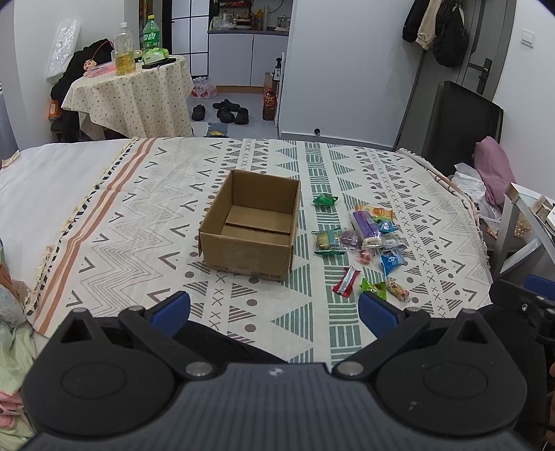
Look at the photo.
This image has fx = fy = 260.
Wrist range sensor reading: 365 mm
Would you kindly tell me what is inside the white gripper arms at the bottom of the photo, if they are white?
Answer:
The gripper arms are actually black.
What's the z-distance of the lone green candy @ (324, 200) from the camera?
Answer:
61.1 centimetres.
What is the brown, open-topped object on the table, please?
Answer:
A cardboard box.
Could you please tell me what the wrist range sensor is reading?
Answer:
The wrist range sensor is reading 365 mm.
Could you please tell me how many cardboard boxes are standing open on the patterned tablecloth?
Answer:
Just one.
